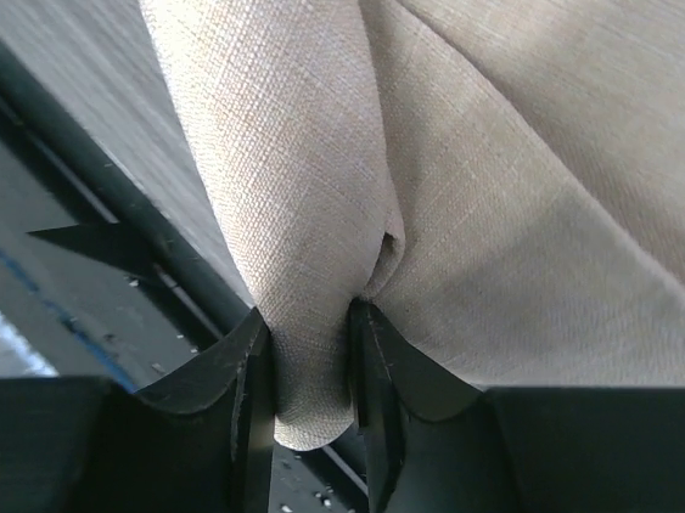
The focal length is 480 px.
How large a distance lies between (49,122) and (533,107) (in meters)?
0.19

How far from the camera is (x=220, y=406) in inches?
2.62

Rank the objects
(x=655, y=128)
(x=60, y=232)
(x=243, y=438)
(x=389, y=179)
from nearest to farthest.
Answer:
(x=243, y=438)
(x=655, y=128)
(x=389, y=179)
(x=60, y=232)

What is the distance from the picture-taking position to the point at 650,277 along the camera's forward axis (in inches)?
4.29

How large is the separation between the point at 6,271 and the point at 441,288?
216mm

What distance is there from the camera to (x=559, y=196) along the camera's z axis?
0.11 meters

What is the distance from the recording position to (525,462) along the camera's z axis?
32 mm

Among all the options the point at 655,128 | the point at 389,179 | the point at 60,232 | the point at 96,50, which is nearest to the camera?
the point at 655,128

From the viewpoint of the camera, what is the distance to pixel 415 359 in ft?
0.32

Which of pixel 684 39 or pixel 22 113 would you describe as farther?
pixel 22 113

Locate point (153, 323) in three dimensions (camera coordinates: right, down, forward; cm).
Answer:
(-8.2, 2.9, 20.4)

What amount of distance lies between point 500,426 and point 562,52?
9.1 cm

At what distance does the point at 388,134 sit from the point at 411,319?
54 millimetres

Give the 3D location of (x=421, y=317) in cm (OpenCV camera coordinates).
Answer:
(2.3, 1.8, 13.9)

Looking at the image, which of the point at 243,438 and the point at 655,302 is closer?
the point at 243,438

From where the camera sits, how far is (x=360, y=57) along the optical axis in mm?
105

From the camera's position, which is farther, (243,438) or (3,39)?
(3,39)

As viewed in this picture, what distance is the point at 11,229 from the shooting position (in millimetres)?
212

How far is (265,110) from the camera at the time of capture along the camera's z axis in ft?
0.33

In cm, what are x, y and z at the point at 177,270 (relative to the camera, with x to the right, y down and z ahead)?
(-7.2, 0.6, 20.5)

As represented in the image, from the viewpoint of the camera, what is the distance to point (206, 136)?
4.15 inches

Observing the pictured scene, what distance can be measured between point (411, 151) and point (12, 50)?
0.15 meters

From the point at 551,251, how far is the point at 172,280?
156 millimetres
